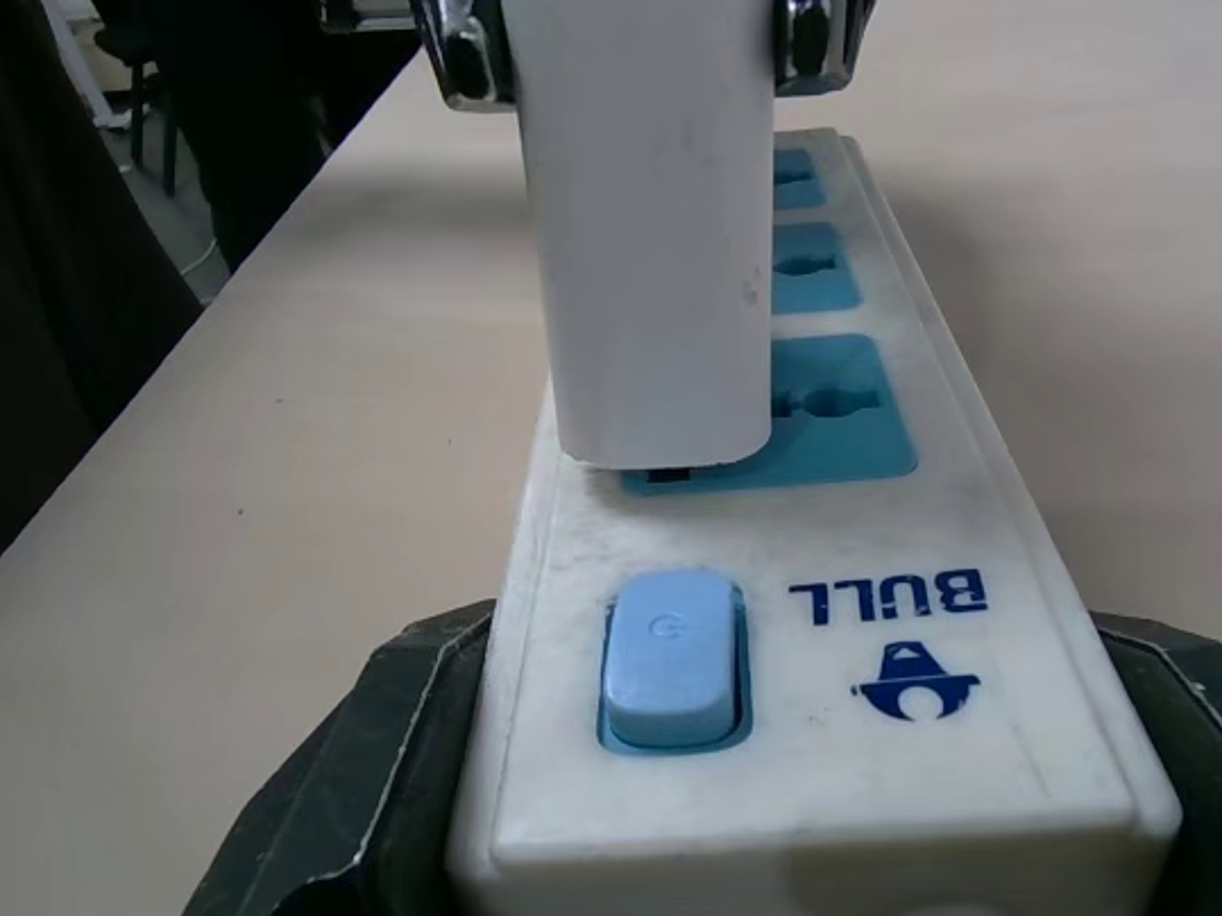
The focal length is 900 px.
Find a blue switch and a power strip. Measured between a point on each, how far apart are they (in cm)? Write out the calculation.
Blue switch: at (676, 667), depth ≈ 7.1 cm
Power strip: at (942, 794), depth ≈ 6.5 cm
Offset in the image plane ≈ 2.1 cm
Depth offset = 7.1 - 6.5 = 0.6 cm
Total distance = √(offset in the image plane² + depth offset²) = √(2.1² + 0.6²) = 2.2 cm
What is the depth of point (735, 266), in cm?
7.7
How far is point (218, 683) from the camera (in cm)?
12.7
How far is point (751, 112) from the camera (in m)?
0.07
